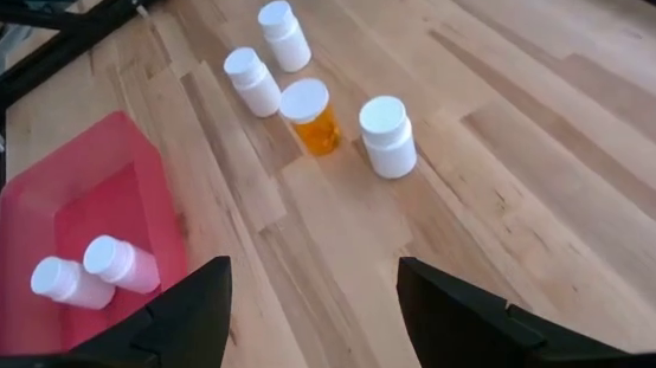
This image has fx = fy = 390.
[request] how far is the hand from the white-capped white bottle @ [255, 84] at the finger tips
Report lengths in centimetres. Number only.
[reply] 32.1
